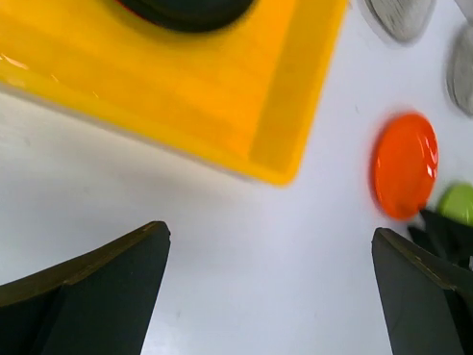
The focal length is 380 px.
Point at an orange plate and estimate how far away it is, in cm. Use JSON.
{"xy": [406, 150], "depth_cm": 53.2}
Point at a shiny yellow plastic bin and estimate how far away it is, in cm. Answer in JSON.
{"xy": [229, 95], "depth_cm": 33.9}
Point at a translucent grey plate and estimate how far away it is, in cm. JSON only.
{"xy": [472, 59], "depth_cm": 62.0}
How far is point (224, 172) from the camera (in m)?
0.349
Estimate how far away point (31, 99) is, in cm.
24.5
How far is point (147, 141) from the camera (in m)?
0.299
